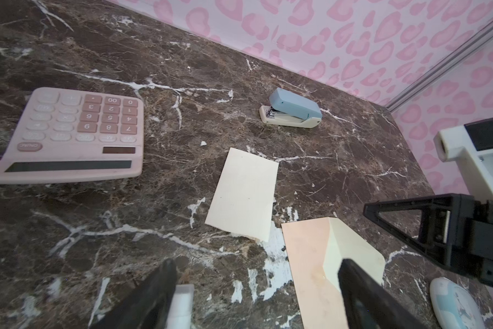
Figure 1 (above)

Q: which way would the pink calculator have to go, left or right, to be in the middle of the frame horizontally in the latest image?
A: right
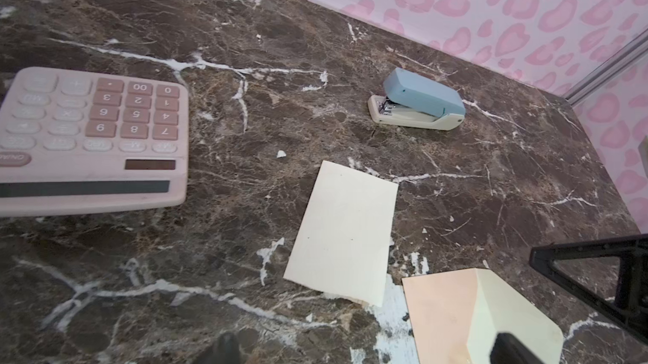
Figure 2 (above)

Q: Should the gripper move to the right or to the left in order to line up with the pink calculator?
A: left
